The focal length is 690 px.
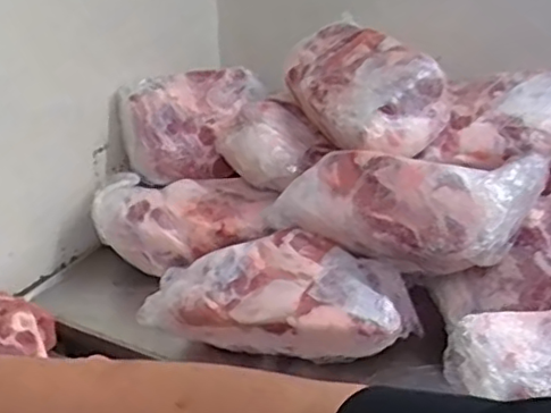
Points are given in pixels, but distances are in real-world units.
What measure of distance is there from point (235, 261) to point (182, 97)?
431 mm

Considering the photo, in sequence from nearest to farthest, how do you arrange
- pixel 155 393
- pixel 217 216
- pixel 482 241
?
pixel 155 393, pixel 482 241, pixel 217 216

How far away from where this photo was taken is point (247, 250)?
1080mm

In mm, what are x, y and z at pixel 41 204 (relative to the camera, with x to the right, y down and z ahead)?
(-416, -3, 1217)

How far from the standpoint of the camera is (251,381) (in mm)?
407

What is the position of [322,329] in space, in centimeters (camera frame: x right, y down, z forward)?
(6.7, 17.7, 99.1)

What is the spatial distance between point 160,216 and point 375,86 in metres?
0.434

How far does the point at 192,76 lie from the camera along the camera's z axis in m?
1.368

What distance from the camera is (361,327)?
986 mm

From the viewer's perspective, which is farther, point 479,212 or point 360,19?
point 360,19

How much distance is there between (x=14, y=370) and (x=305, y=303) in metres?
0.625

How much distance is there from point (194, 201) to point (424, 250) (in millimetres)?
445

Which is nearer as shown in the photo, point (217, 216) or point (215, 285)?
point (215, 285)

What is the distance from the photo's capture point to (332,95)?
119.6cm

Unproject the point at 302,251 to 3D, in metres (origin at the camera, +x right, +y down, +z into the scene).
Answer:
(0.042, 0.069, 1.066)

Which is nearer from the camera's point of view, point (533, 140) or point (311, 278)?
point (311, 278)

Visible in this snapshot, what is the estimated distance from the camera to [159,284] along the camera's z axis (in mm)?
1196

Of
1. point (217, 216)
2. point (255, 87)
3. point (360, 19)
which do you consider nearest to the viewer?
point (217, 216)

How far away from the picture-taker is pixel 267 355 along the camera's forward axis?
106.4 cm

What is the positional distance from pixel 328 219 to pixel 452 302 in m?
0.231

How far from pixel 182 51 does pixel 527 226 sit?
2.614 ft

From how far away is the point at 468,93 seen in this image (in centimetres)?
130.4

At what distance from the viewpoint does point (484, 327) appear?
88.5 centimetres
